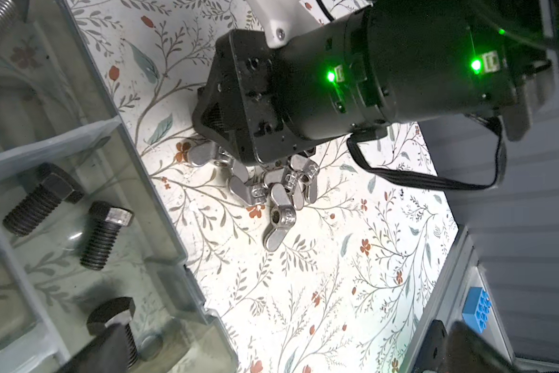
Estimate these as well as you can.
Prompt: The black screw located at (115,311) — how far ahead of the fingertips along the approach axis in millimetres? Digits only.
Response: 61

Prompt: Tell me whether the black screw located at (115,311) is left or right of the end effector.
Response: left

